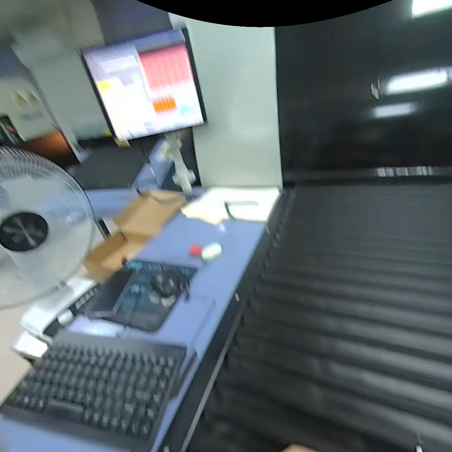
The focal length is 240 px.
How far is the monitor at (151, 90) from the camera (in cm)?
86.2
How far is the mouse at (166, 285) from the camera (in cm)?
60.6
